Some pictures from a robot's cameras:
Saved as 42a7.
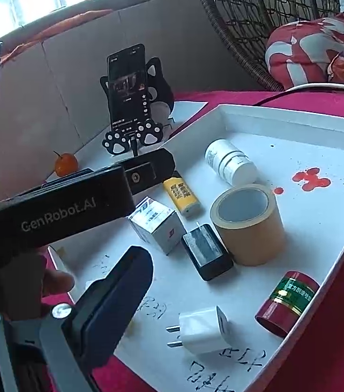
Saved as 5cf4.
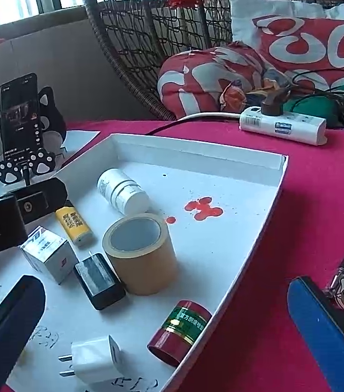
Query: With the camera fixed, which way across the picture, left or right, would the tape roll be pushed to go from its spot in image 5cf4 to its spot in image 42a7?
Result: Right.
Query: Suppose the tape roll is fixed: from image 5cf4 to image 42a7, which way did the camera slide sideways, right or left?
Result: Left.
